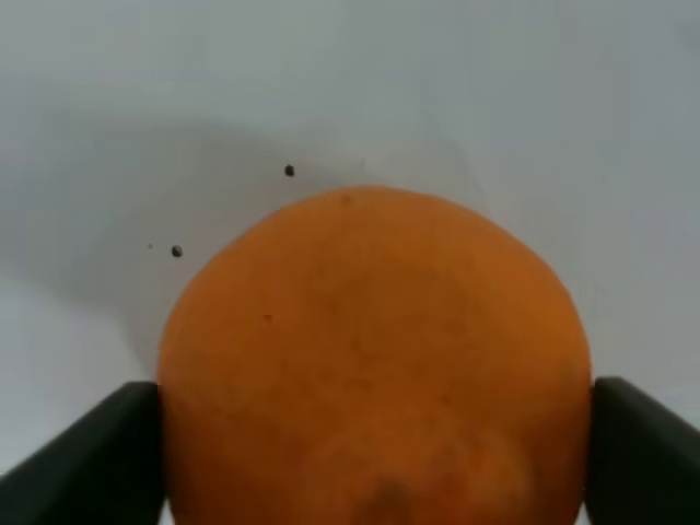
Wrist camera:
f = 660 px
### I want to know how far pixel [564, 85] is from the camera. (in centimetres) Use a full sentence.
The z-distance from the camera to pixel [564, 85] is 16 centimetres.

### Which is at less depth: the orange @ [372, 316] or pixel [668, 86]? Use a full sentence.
Between the orange @ [372, 316] and pixel [668, 86], the one more in the foreground is the orange @ [372, 316].

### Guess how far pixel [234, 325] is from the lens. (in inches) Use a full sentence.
Looking through the camera, pixel [234, 325] is about 5 inches away.

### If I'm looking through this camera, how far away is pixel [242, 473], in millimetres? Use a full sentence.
From the viewpoint of this photo, pixel [242, 473] is 109 millimetres away.

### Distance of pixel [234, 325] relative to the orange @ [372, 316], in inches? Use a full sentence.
The distance from the orange @ [372, 316] to pixel [234, 325] is 1 inch.

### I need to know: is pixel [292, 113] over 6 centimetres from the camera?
Yes.

